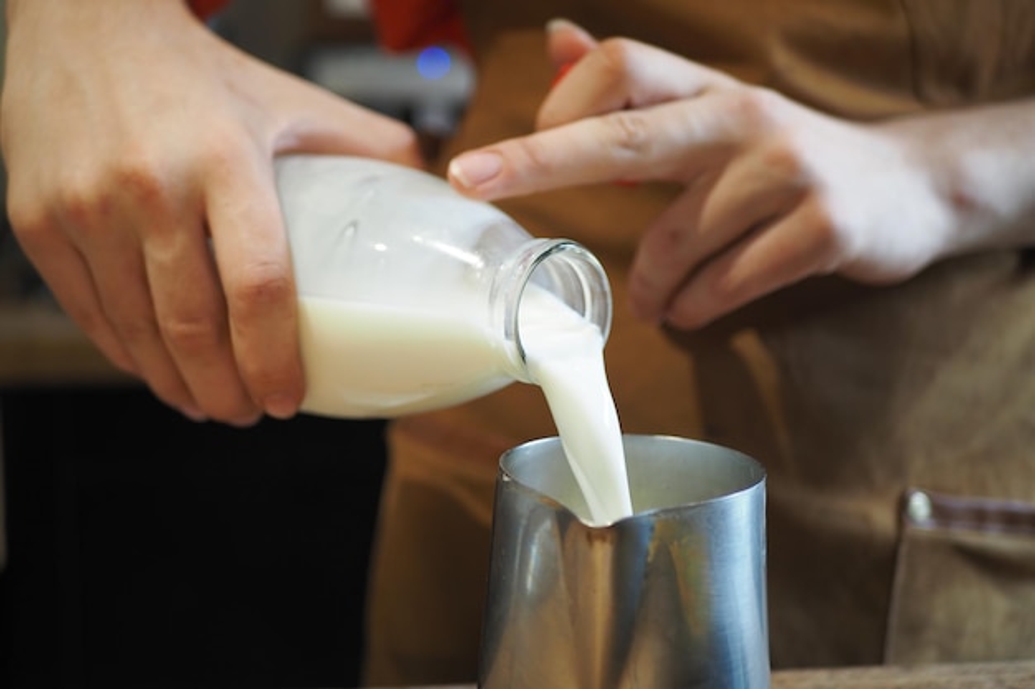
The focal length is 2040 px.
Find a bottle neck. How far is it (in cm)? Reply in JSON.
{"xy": [554, 280], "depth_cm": 58.5}
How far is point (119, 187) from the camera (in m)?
0.57
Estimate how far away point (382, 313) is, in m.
0.57
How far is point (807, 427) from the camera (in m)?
0.69
